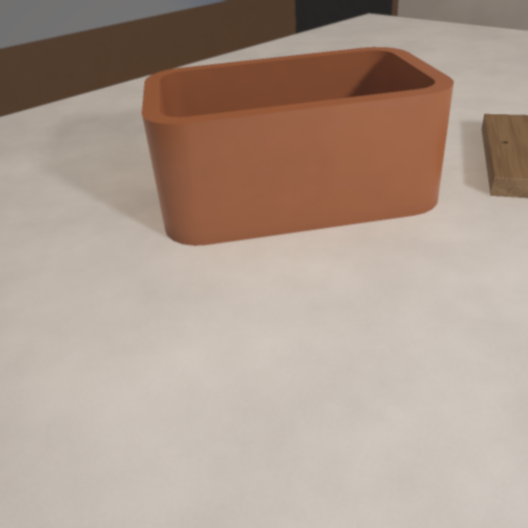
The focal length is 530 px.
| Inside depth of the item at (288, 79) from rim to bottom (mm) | 54 mm |
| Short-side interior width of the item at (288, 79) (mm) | 77 mm |
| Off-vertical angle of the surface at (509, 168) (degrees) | 90° |
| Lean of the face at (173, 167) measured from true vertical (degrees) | 0° |
